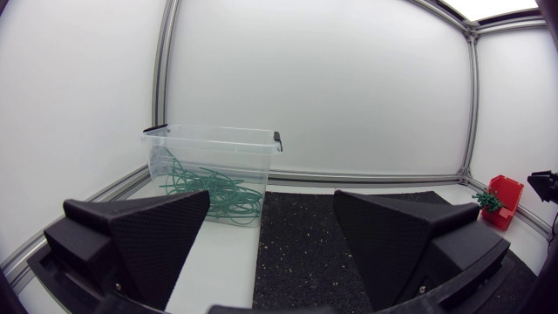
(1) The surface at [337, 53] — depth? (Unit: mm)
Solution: 568
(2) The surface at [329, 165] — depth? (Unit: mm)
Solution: 642
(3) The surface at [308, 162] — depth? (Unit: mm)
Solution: 641
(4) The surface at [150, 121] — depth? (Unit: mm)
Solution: 564
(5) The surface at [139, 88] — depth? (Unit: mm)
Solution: 476
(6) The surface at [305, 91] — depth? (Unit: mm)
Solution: 595
